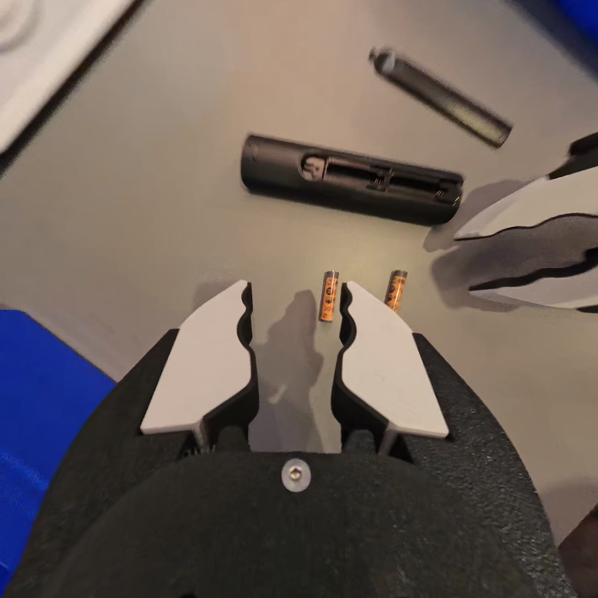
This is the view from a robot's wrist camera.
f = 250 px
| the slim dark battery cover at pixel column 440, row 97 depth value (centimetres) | 21.1 |
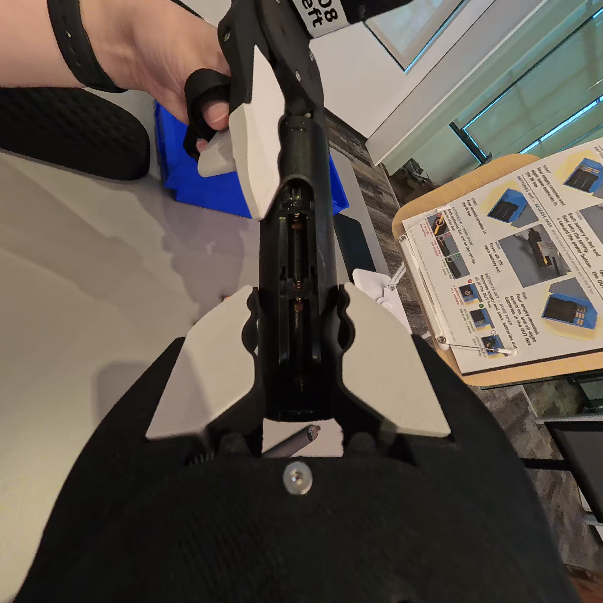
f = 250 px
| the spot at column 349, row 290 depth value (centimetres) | 12.0 |
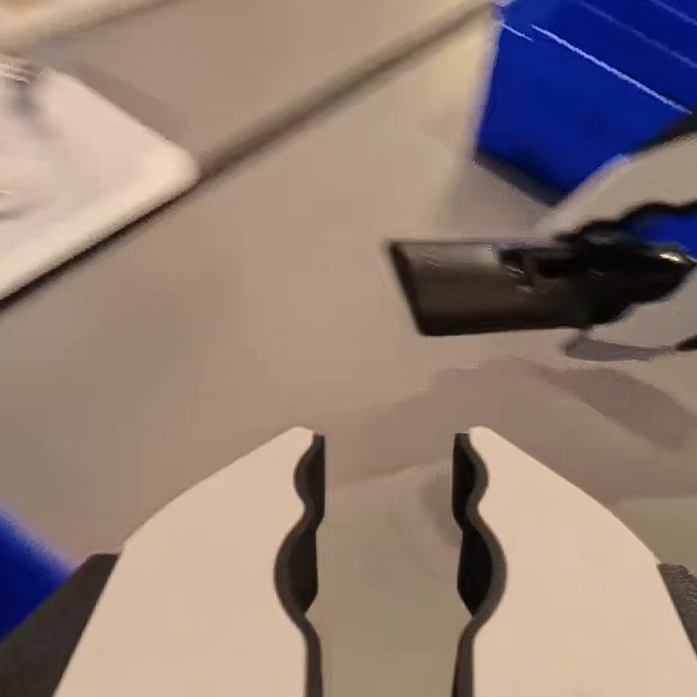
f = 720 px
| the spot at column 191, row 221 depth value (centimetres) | 49.1 |
